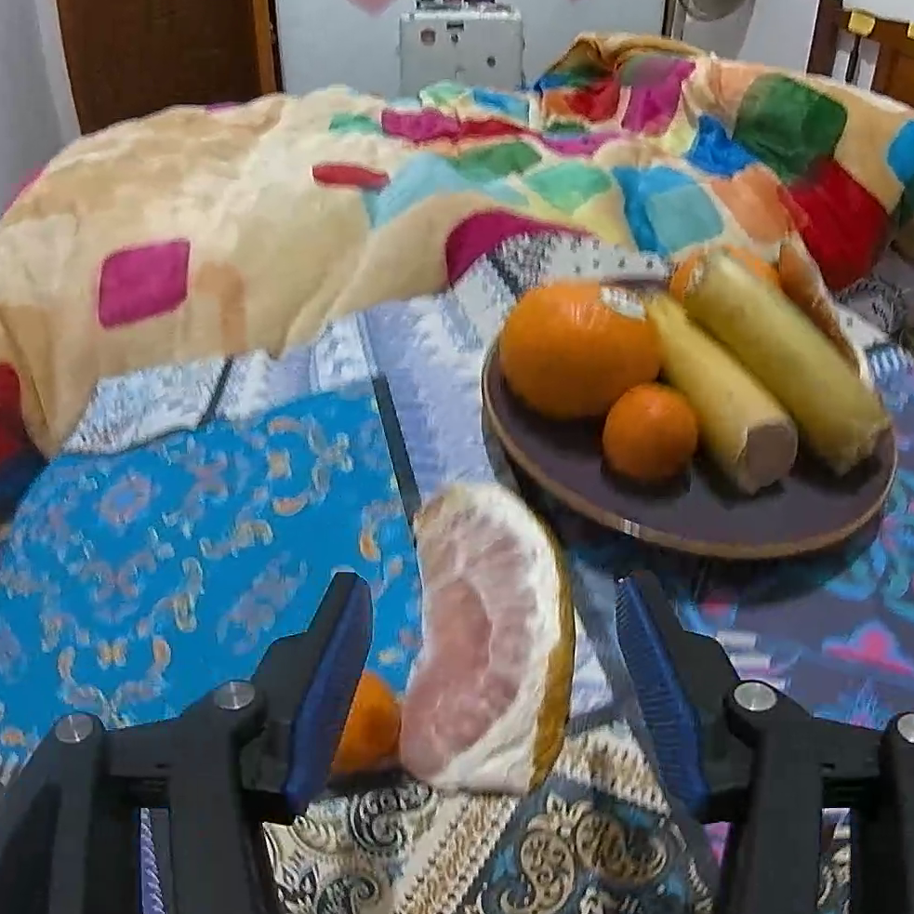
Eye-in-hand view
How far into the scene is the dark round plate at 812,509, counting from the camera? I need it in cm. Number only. 20.2
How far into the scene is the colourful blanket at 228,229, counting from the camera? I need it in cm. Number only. 44.1
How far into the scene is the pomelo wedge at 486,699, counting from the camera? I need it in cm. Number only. 15.3
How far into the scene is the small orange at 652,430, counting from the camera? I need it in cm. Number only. 20.1
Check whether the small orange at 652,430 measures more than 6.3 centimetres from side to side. No
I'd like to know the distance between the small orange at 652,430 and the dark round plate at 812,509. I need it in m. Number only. 0.076
